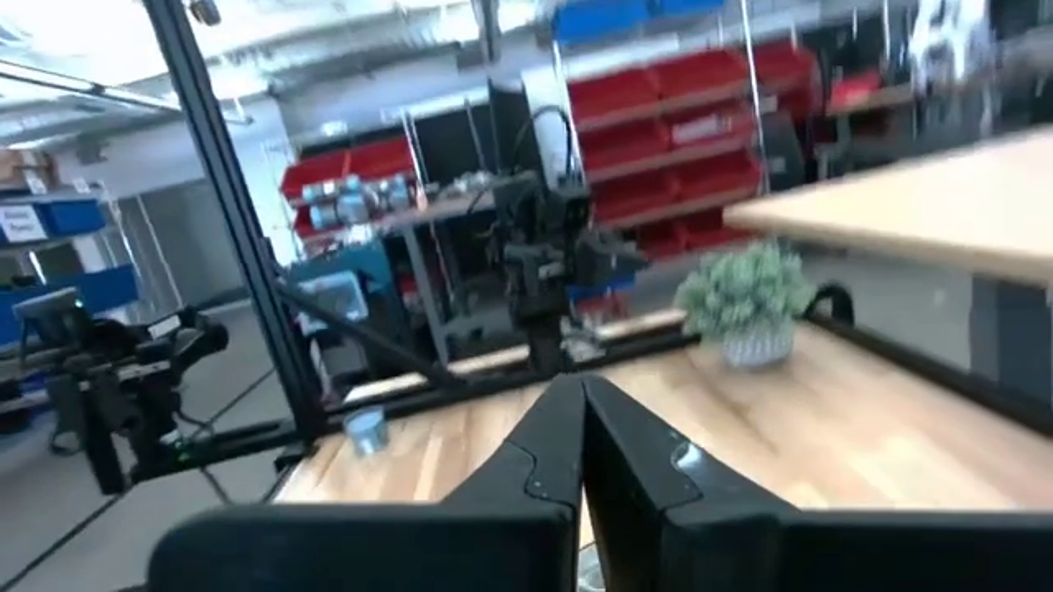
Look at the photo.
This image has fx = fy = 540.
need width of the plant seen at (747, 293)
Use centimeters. That'd be about 10 cm.
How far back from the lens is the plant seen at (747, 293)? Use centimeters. Somewhere near 60 cm.
